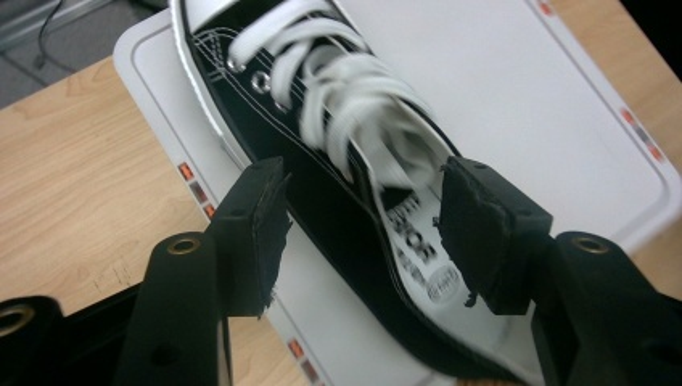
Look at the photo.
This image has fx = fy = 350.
So how far away from us is pixel (x=148, y=179) in this picture?
1: 0.352 meters
2: 0.197 meters
3: 0.110 meters
4: 0.630 meters
1
So how far away from us is pixel (x=404, y=39) in this picture?
1: 0.216 meters
2: 0.354 meters
1
So how far away from us is pixel (x=632, y=73) in this picture?
1: 0.592 meters
2: 0.418 meters
2
So how far away from us is pixel (x=87, y=254) in this picture?
1: 0.338 meters
2: 0.077 meters
3: 0.161 meters
4: 0.710 meters
1
So how far away from us is pixel (x=576, y=206) in this picture?
1: 0.134 meters
2: 0.206 meters
2
So how far away from us is pixel (x=74, y=58) in this picture?
1: 1.016 meters
2: 2.119 meters
1
